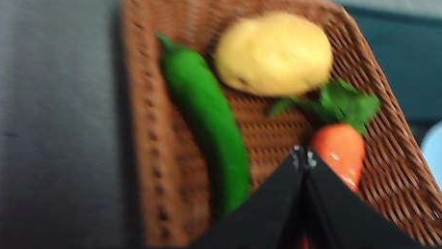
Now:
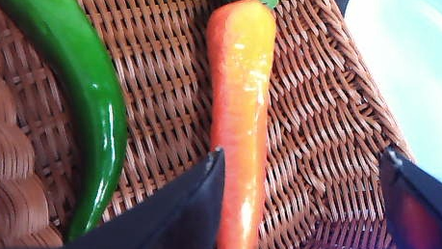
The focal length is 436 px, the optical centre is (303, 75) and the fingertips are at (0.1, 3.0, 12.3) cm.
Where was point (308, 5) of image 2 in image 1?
[390, 135]
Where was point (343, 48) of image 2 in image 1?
[417, 169]
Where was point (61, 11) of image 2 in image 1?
[223, 117]
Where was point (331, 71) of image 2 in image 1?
[407, 189]
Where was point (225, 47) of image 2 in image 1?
[324, 156]
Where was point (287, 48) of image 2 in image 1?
[371, 168]
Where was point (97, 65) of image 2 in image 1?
[238, 155]
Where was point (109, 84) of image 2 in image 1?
[243, 169]
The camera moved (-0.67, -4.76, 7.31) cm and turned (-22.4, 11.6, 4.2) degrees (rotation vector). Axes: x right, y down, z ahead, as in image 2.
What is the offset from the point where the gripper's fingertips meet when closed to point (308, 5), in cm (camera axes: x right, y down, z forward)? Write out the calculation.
Same point in image 1: (390, 135)
Lens distortion: small
With the camera's turn undone = (390, 135) rotated by (22.4, -11.6, -4.2) degrees = (298, -42)
Disparity in y = -42 − 5 = -47 px
Pixels from centre = -42 − 75 = -117 px
Depth = (focal length × move down − pixels from centre × move ahead) ÷ disparity = (436 × (-4.76) − (-117) × 7.31) ÷ (-47) = (-2075.36 − (-855.27)) ÷ (-47) = -1220.09 ÷ (-47) = 26.0 cm
Right of the camera = (x − centre x) × depth ÷ focal length = (308 − 303) × 26.0 ÷ 436 = 0.3 cm
Down from the camera = (y − centre y) × depth ÷ focal length = (5 − 75) × 26.0 ÷ 436 = -4.2 cm
From the fingertips = (right, down, depth) − fingertips = (0.3, -4.2, 26.0) − (0.1, 3.0, 12.3) = (0.2, -7.2, 13.7) cm
Would closing now pinch that exact spot? no
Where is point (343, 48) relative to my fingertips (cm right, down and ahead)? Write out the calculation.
Same point in image 1: (417, 169)
Lens distortion: small
With the camera's turn undone = (417, 169) rotated by (22.4, -11.6, -4.2) degrees = (325, -10)
Disparity in y = -10 − 48 = -58 px
Pixels from centre = -10 − 75 = -85 px
Depth = (focal length × move down − pixels from centre × move ahead) ÷ disparity = (436 × (-4.76) − (-85) × 7.31) ÷ (-58) = (-2075.36 − (-621.35)) ÷ (-58) = -1454.01 ÷ (-58) = 25.1 cm
Right of the camera = (x − centre x) × depth ÷ focal length = (343 − 303) × 25.1 ÷ 436 = 2.3 cm
Down from the camera = (y − centre y) × depth ÷ focal length = (48 − 75) × 25.1 ÷ 436 = -1.6 cm
From the fingertips = (right, down, depth) − fingertips = (2.3, -1.6, 25.1) − (0.1, 3.0, 12.3) = (2.2, -4.6, 12.8) cm
Would closing now pinch that exact spot? no
